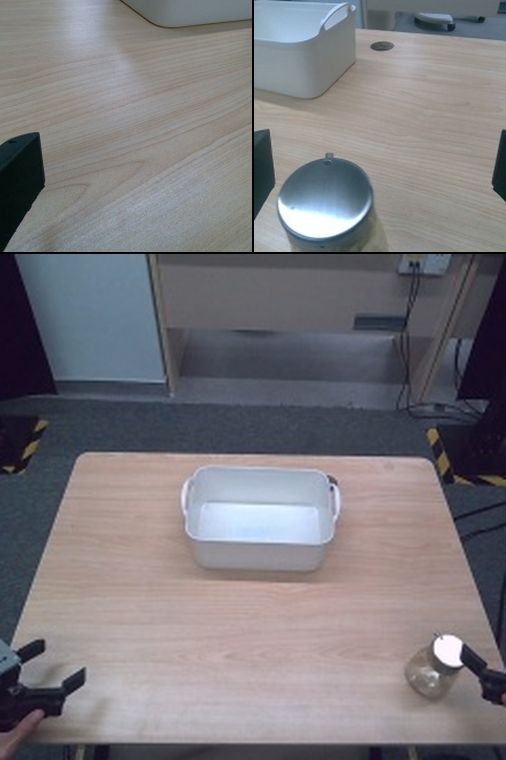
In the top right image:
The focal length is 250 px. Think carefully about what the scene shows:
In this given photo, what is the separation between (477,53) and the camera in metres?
0.48

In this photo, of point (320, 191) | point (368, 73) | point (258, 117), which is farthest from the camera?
point (368, 73)

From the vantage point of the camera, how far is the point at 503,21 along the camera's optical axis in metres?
2.13

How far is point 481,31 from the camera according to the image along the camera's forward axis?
2004 millimetres

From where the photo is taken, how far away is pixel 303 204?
126 millimetres

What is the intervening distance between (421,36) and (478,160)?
35.9 cm

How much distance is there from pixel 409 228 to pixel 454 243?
38 millimetres

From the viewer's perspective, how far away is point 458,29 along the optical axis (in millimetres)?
2074

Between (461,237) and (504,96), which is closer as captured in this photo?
(461,237)

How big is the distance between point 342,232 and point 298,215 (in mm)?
24

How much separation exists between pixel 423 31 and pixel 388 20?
0.31m

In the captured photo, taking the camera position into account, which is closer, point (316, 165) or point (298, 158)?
point (316, 165)

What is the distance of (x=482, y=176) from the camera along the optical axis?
0.880 ft

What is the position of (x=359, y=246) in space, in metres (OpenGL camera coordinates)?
(-0.011, -0.062, -0.129)

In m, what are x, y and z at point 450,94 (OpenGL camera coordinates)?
(0.103, 0.046, -0.380)

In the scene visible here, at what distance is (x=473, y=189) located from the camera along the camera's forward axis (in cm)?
25.6

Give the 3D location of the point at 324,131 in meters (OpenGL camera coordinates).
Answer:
(-0.073, -0.008, -0.325)

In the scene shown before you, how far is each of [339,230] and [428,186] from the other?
0.521 feet

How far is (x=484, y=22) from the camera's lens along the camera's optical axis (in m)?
2.15

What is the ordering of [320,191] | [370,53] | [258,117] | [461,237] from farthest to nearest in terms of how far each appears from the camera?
[370,53] > [258,117] > [461,237] > [320,191]

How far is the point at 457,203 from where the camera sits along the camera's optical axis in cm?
24.5

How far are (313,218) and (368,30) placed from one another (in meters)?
0.55

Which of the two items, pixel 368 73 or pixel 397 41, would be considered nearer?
pixel 368 73
